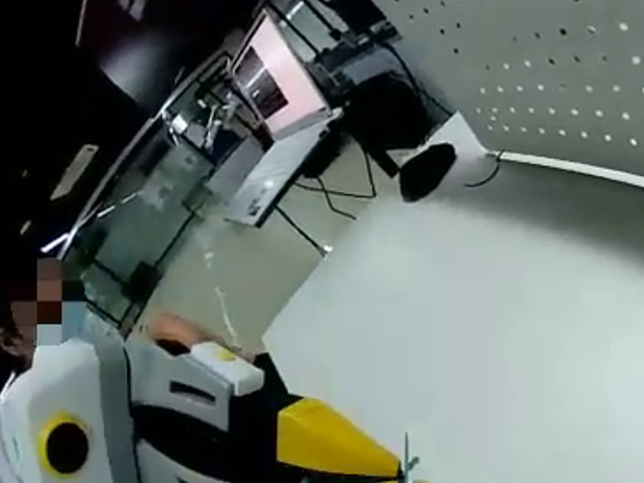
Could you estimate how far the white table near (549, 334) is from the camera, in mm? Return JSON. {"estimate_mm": 228}
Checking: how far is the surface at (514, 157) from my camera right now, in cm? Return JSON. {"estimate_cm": 39.5}
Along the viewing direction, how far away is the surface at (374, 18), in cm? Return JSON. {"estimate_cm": 240.9}
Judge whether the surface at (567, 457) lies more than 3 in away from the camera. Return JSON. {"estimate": true}
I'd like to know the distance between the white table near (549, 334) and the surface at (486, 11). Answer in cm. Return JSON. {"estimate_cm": 26.5}
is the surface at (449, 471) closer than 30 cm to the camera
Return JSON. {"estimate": true}
